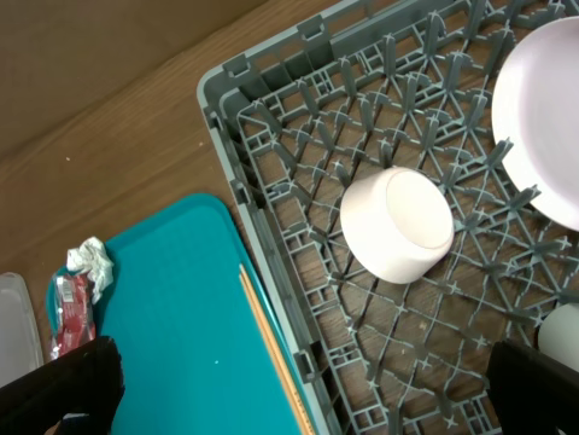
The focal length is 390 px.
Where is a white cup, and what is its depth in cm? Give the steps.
Position in the image: (396, 210)
Opposite edges: (377, 174), (419, 277)
Size in pixels = √((419 - 377)² + (277 - 174)²) = 111 px
Physical size ≈ 10.7 cm
Distance from the camera = focal length · physical size / size in pixels = 390 · 10.7 / 111 = 37.6 cm
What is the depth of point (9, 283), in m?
0.570
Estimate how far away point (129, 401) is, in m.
0.516
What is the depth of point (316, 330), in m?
0.454
